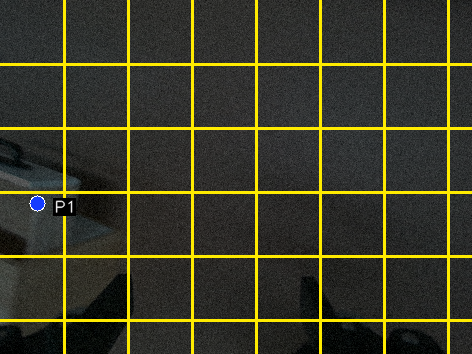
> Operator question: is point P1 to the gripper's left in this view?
Yes
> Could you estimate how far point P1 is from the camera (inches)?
15 inches
